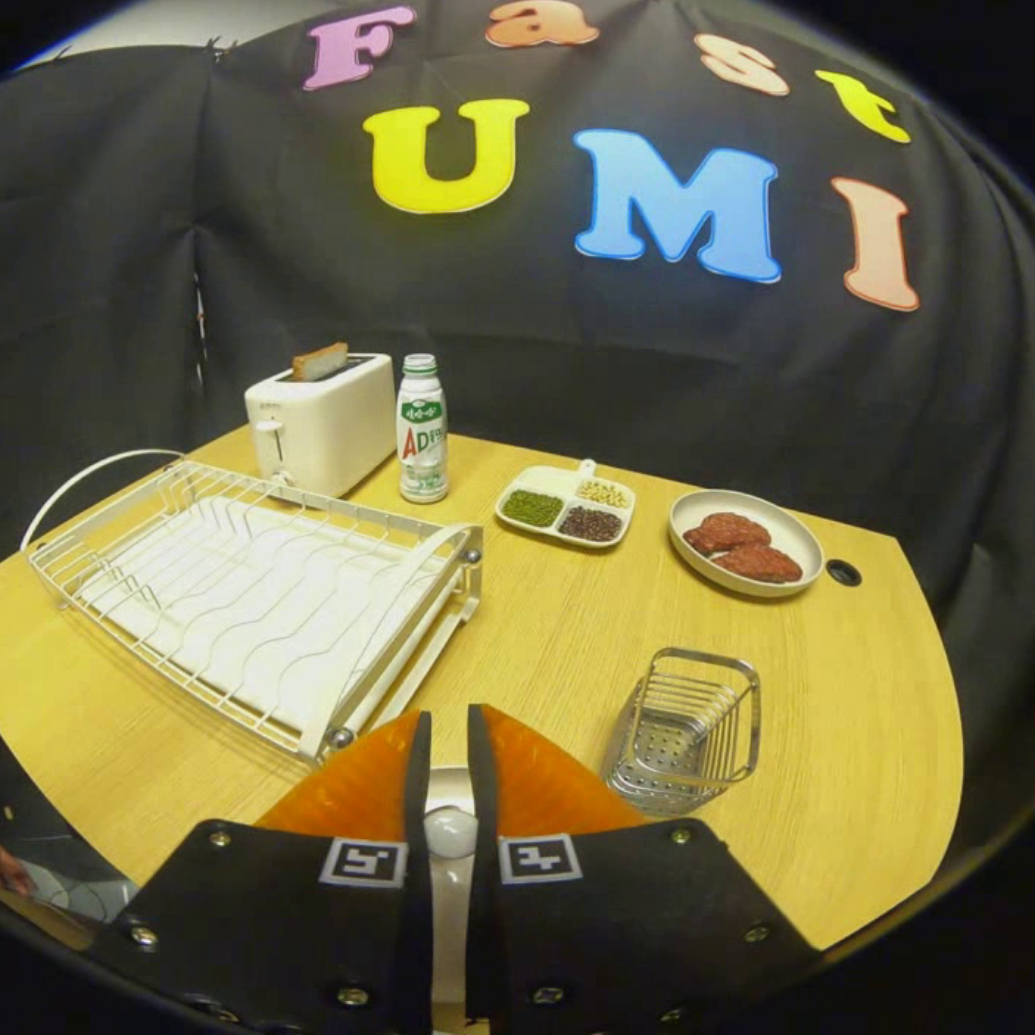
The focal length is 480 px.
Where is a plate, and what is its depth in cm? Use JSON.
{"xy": [551, 480], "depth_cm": 63.1}
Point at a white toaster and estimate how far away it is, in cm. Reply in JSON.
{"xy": [321, 421], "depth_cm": 51.9}
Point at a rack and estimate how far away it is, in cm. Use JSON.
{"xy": [289, 595], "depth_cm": 42.7}
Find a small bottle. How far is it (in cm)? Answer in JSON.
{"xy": [420, 392], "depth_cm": 51.3}
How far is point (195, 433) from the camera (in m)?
1.02
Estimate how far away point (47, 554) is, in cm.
38.7
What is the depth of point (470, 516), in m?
0.58
